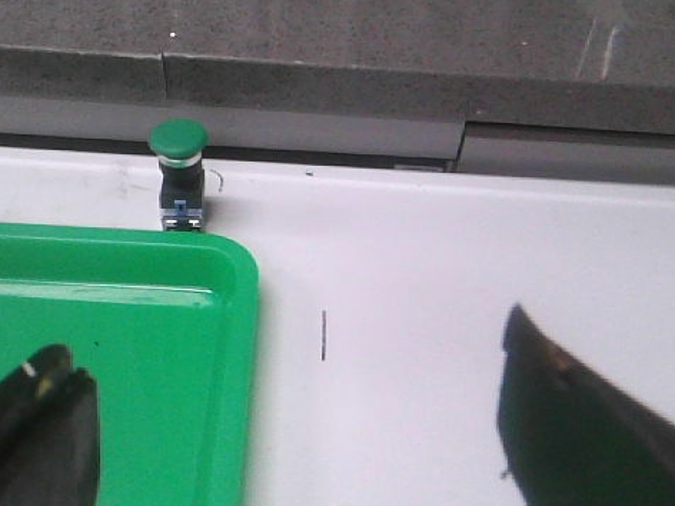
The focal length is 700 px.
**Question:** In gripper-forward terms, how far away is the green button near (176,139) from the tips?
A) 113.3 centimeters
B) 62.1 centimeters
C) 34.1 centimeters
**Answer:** C)

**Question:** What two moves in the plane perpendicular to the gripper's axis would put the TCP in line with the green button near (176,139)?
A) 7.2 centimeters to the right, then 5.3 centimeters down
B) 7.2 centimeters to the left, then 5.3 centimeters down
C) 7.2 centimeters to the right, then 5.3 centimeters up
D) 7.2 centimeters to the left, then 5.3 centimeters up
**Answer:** B)

